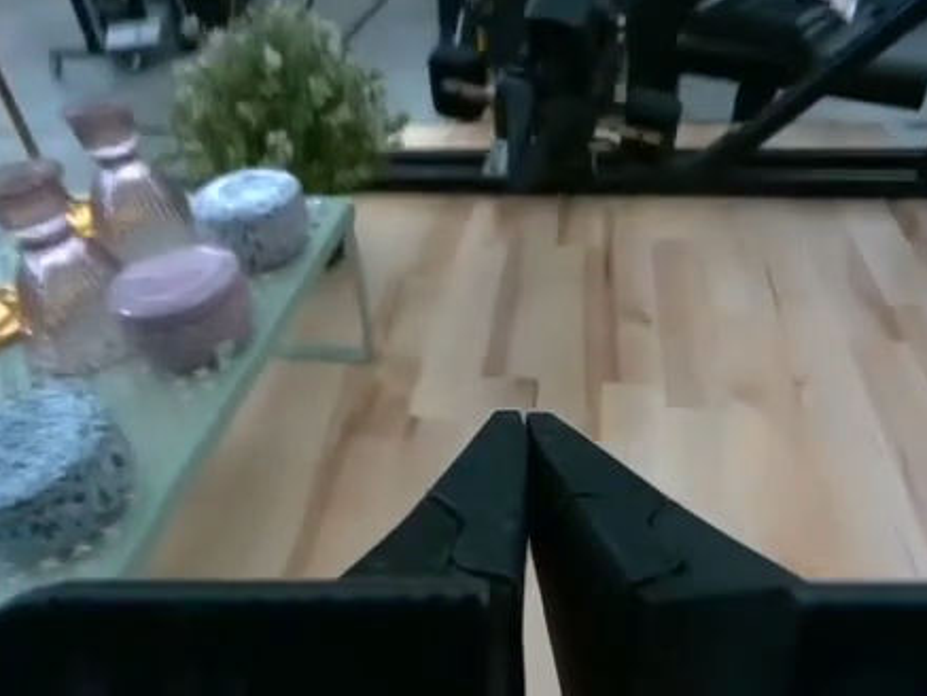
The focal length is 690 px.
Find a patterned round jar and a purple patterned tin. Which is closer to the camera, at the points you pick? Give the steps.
Patterned round jar: at (251, 211), depth ~ 39.9 cm
Purple patterned tin: at (181, 296), depth ~ 31.8 cm
Comparison: 31.8 < 39.9
Answer: purple patterned tin
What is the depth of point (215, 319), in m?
0.329
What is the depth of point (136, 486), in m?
0.284
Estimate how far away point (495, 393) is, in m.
0.512
